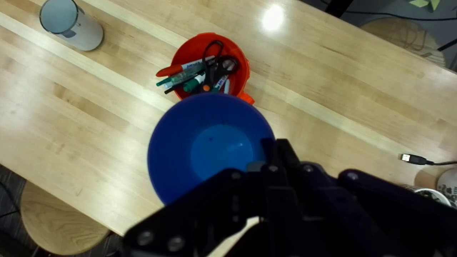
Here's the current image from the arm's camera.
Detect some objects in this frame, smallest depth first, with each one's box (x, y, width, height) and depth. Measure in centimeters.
- marker: [156, 56, 59, 21]; 45.0 cm
- marker: [156, 64, 48, 25]; 45.4 cm
- marker: [212, 64, 23, 28]; 45.8 cm
- marker: [184, 72, 22, 20]; 45.9 cm
- white cylindrical container: [40, 0, 64, 51]; 46.9 cm
- red plastic bowl: [171, 32, 84, 73]; 48.5 cm
- black scissors: [200, 40, 38, 52]; 48.9 cm
- black USB cable: [400, 154, 57, 12]; 49.8 cm
- round wooden stool: [361, 17, 85, 50]; 84.9 cm
- round wooden stool: [20, 182, 90, 73]; 86.0 cm

